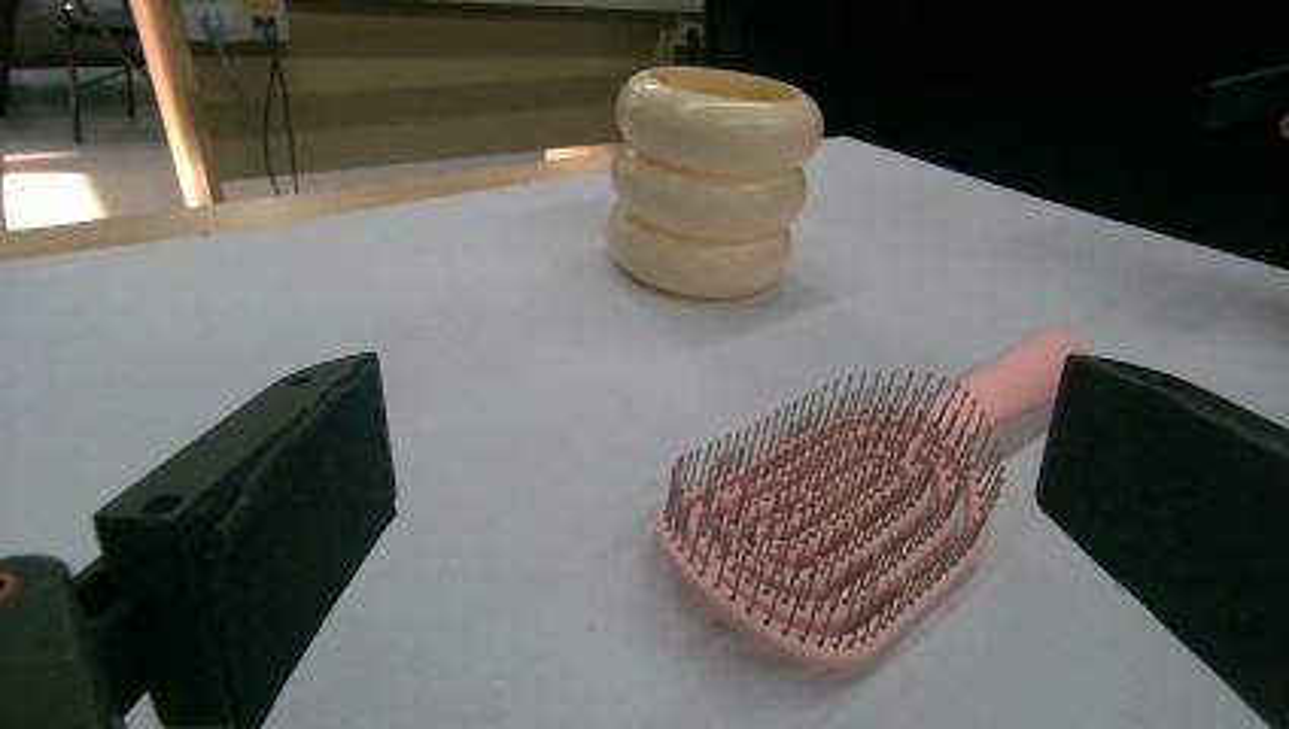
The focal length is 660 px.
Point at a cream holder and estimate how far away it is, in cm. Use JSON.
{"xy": [722, 129], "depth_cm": 29.5}
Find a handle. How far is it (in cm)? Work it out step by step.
Pixel: (1013, 384)
Edges: (1009, 346), (1044, 399)
Span in the image = sqrt((1044 - 1009)**2 + (399 - 346)**2) = 64 px
Real span ~ 2.6 cm
Depth = focal length * real span / span in the image = 660 * 2.6 / 64 = 26.8 cm
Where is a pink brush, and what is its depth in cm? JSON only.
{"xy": [822, 520], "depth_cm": 20.3}
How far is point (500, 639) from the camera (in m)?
0.17
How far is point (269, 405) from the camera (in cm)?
7.4
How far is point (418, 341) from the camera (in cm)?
28.9
